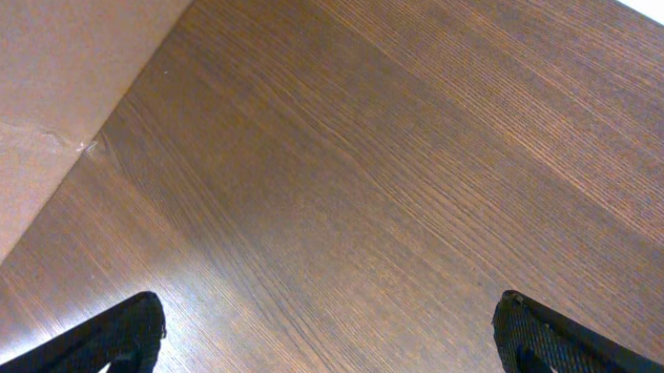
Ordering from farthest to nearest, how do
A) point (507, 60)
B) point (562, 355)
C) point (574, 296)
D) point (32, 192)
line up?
point (32, 192), point (507, 60), point (574, 296), point (562, 355)

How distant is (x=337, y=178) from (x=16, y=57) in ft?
1.005

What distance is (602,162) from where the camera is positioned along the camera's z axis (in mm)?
283

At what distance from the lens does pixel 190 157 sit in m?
0.375

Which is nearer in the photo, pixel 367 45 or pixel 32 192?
pixel 367 45

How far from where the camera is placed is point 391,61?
1.090ft

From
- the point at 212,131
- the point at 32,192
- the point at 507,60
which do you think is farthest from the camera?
the point at 32,192

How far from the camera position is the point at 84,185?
0.407 meters

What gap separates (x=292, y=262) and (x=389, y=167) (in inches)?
5.21

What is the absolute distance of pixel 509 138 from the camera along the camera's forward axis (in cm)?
30.2

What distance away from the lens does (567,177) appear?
11.34 inches

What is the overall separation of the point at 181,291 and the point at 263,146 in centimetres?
17.9

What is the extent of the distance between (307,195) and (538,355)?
0.274 m

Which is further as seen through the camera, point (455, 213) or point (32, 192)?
point (32, 192)

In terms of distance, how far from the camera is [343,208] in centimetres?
33.1

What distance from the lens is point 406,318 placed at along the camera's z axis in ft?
1.013

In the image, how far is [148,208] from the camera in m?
0.383

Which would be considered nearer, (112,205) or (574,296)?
(574,296)

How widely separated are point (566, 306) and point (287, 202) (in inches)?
10.35

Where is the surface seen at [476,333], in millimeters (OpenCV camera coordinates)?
(126, 128, 294)

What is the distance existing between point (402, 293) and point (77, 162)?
1.341ft

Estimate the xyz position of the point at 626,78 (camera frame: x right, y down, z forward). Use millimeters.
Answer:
(249, -91, 284)

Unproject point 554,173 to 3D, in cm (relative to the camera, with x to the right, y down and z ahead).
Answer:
(19.1, -1.1, 29.1)
